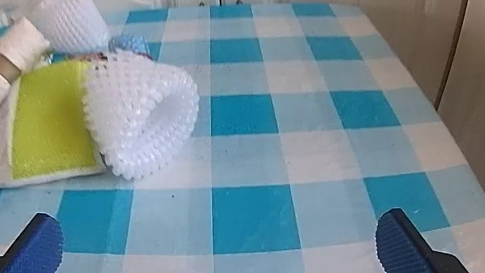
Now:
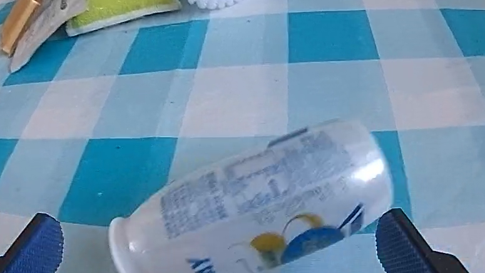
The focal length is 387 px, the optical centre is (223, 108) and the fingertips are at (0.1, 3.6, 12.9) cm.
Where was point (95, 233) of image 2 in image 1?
out of view
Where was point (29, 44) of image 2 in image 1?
out of view
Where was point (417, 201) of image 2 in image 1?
out of view
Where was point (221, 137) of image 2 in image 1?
out of view
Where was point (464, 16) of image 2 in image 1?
[386, 185]
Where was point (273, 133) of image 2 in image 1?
out of view
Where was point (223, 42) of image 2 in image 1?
[148, 224]
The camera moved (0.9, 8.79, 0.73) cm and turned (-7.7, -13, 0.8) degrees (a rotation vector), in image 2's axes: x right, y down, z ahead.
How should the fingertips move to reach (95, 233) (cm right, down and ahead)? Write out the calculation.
In image 1: out of view, so can't triangulate
Depth ≈ 17.1 cm
Right of the camera ≈ -6.1 cm
Down from the camera ≈ 6.0 cm
Offset = (right, down, depth) - fingertips = (-6.1, 6.0, 17.1) - (0.1, 3.6, 12.9) = (-6.2, 2.4, 4.2) cm
Between the fingers? no
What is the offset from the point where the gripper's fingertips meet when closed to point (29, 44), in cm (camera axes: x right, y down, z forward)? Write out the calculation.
In image 1: out of view, so can't triangulate
Depth ≈ 28.7 cm
Right of the camera ≈ -15.9 cm
Down from the camera ≈ -5.2 cm
Offset = (right, down, depth) - fingertips = (-15.9, -5.2, 28.7) - (0.1, 3.6, 12.9) = (-16.0, -8.8, 15.8) cm
Between the fingers? no
